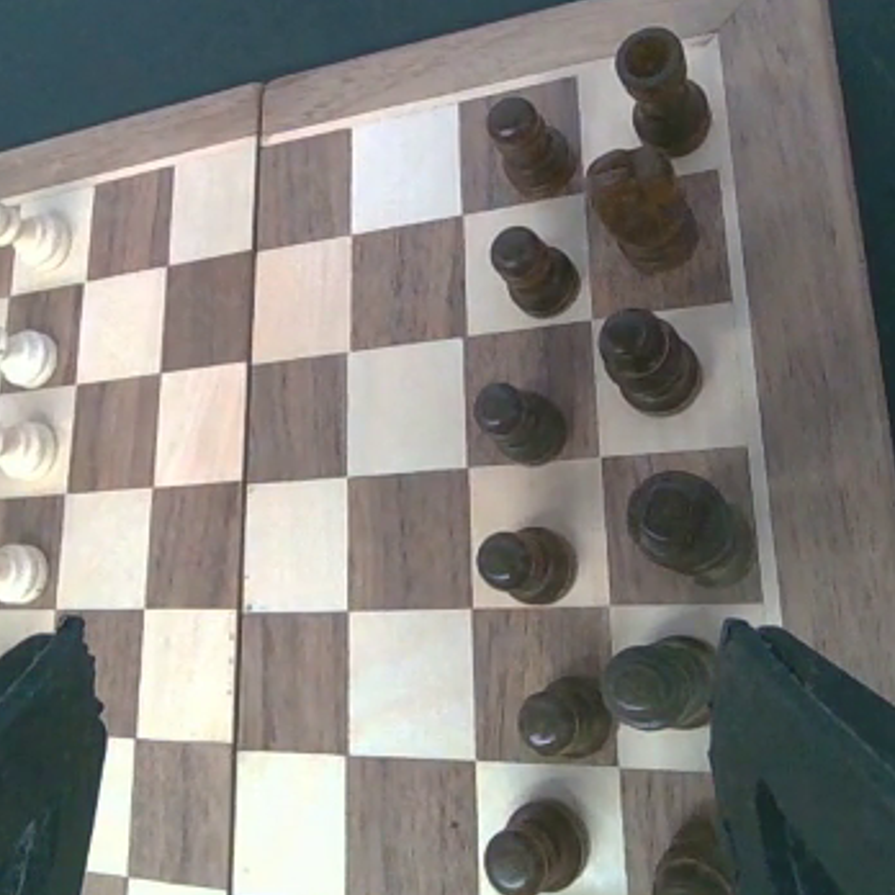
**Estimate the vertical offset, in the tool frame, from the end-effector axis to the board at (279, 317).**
0.037 metres down.

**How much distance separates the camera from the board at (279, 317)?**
0.257 metres.

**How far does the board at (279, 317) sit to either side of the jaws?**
0.030 metres to the left.

